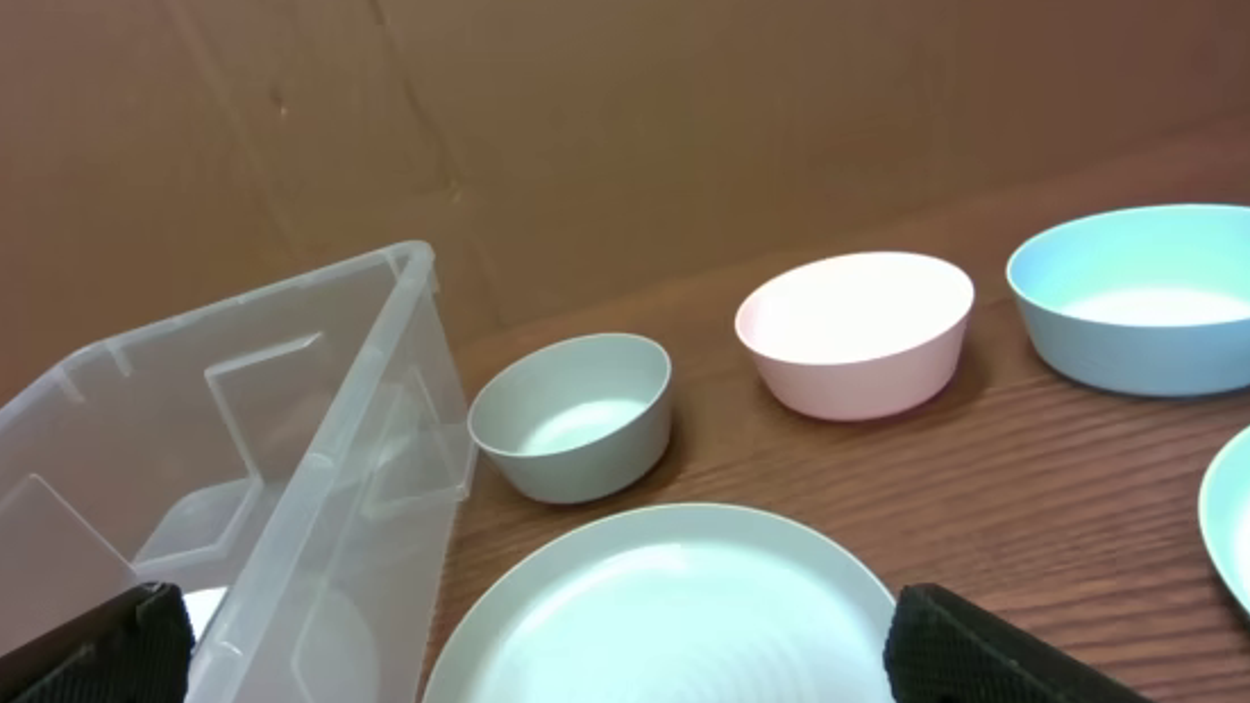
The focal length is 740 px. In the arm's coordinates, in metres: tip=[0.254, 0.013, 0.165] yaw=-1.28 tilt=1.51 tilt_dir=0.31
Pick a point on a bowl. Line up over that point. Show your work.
Bowl: pixel (849, 327)
Where the gripper would land: below the picture
Offset right in the picture ≈ 0.141 m
Offset up in the picture ≈ 0.328 m
Picture right, in the arm's axes = (cos(yaw), sin(yaw)) = (cos(-1.28), sin(-1.28)) = (0.287, -0.958)
Picture up, in the arm's axes = (-sin(yaw), cos(yaw)) = (0.958, 0.287)
Move = offset right × picture right + offset up × picture up = 0.141 × (0.287, -0.958) + 0.328 × (0.958, 0.287) = (0.355, -0.041) m
New position = tip + move = (0.254, 0.013) + (0.355, -0.041) = (0.609, -0.028) m
Length of the move = √(0.355² + (-0.041)²) = 0.357 m
Lined up to begin with (within 0.02 m)? 0.357 ≥ 0.02, so no
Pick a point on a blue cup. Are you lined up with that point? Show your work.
Blue cup: pixel (1133, 280)
Where the gripper would land: below the picture
Offset right in the picture ≈ 0.281 m
Offset up in the picture ≈ 0.300 m
Picture right, in the arm's axes = (cos(yaw), sin(yaw)) = (cos(-1.28), sin(-1.28)) = (0.287, -0.958)
Picture up, in the arm's axes = (-sin(yaw), cos(yaw)) = (0.958, 0.287)
Move = offset right × picture right + offset up × picture up = 0.281 × (0.287, -0.958) + 0.300 × (0.958, 0.287) = (0.368, -0.183) m
New position = tip + move = (0.254, 0.013) + (0.368, -0.183) = (0.622, -0.170) m
Length of the move = √(0.368² + (-0.183)²) = 0.411 m
Lined up (within 0.02 m)? 0.411 ≥ 0.02, so no
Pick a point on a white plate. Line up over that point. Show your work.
White plate: pixel (668, 645)
Where the gripper would land: below the picture
Offset right in the picture ≈ -0.002 m
Offset up in the picture ≈ 0.144 m
Picture right, in the arm's axes = (cos(yaw), sin(yaw)) = (cos(-1.28), sin(-1.28)) = (0.287, -0.958)
Picture up, in the arm's axes = (-sin(yaw), cos(yaw)) = (0.958, 0.287)
Move = offset right × picture right + offset up × picture up = -0.002 × (0.287, -0.958) + 0.144 × (0.958, 0.287) = (0.137, 0.043) m
New position = tip + move = (0.254, 0.013) + (0.137, 0.043) = (0.391, 0.056) m
Length of the move = √(0.137² + 0.043²) = 0.144 m
Lined up to begin with (within 0.02 m)? 0.144 ≥ 0.02, so no
